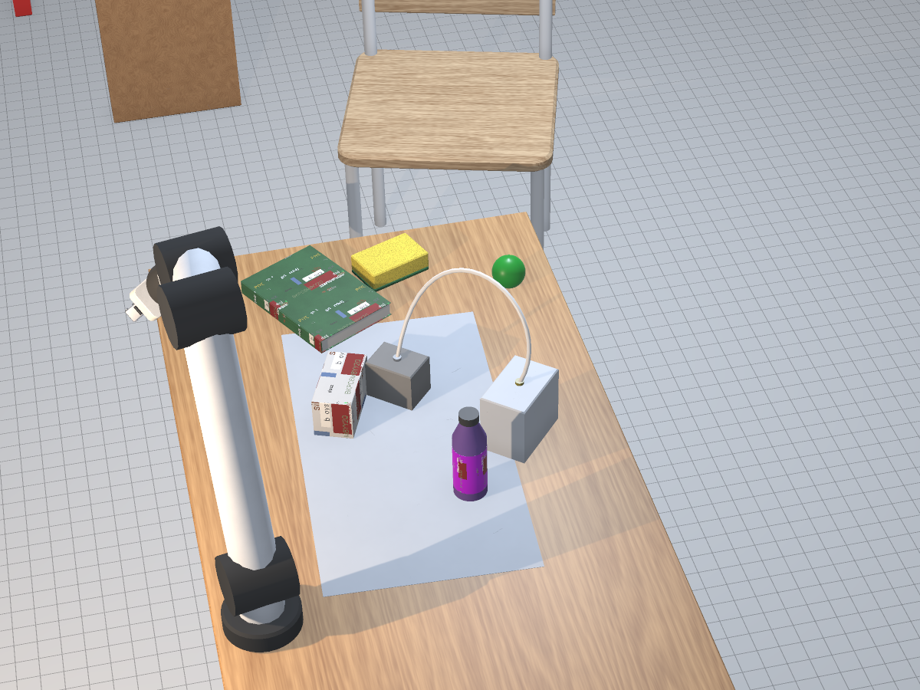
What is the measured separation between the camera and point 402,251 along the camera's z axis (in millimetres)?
3408

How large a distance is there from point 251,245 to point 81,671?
1.29 meters

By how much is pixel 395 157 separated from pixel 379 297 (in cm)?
80.5

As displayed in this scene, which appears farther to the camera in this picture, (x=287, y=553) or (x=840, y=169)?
(x=840, y=169)

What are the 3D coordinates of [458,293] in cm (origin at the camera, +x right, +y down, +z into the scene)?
(-0.2, -8.7, 337.5)

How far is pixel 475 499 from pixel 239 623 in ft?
1.39

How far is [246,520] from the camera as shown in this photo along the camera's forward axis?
2.68m

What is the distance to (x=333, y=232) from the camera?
4.65 meters

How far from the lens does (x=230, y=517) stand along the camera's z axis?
267.8 centimetres

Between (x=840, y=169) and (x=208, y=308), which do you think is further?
(x=840, y=169)

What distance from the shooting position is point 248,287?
11.017 feet

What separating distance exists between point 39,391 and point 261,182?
858 mm

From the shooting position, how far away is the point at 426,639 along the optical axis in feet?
9.13

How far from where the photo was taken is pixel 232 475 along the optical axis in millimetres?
2649

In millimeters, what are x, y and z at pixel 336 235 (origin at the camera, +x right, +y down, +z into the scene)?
(-286, -252, 4643)

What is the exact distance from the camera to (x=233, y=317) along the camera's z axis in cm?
256.4
